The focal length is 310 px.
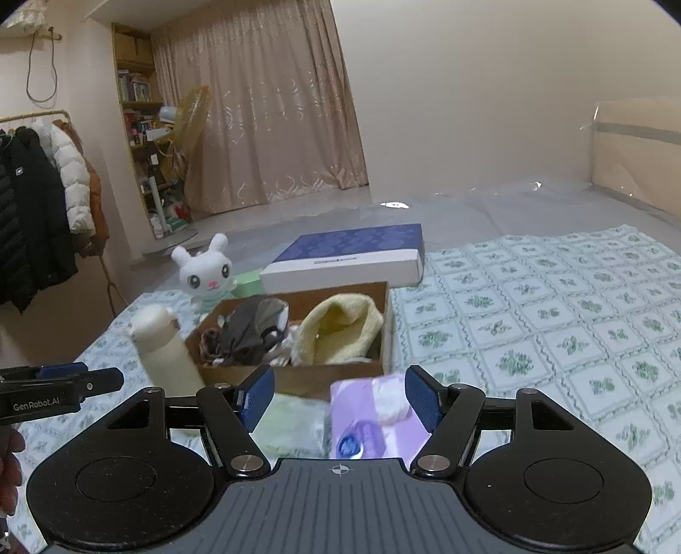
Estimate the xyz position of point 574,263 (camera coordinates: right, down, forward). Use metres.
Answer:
(0.516, -0.069, 0.558)

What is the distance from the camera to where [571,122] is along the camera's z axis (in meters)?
1.104

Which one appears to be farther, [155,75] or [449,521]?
[155,75]

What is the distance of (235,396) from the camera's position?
9.4 centimetres

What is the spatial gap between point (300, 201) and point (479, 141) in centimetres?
115.7

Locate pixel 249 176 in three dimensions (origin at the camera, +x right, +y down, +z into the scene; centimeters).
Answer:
(-64.8, -84.4, 210.6)

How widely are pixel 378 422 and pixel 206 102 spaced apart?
1.904 meters

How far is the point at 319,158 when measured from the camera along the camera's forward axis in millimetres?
2038

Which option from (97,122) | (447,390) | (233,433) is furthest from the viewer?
(97,122)

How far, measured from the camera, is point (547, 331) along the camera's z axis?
1.322 feet

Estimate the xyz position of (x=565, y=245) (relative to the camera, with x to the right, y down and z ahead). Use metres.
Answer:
(0.565, -0.123, 0.648)

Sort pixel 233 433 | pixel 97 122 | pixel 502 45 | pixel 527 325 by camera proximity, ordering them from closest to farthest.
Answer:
1. pixel 233 433
2. pixel 527 325
3. pixel 502 45
4. pixel 97 122

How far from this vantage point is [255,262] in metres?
0.947

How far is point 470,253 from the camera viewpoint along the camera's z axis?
71.1 centimetres

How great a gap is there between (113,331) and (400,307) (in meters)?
0.743

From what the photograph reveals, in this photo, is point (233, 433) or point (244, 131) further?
point (244, 131)

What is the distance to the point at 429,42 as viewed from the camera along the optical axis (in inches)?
41.35

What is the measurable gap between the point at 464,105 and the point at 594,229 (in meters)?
0.830

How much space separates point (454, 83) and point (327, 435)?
146.4 centimetres

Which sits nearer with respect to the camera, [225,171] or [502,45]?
[502,45]

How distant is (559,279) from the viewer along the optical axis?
512 mm

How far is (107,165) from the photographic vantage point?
4.559ft

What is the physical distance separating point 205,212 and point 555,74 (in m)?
2.477
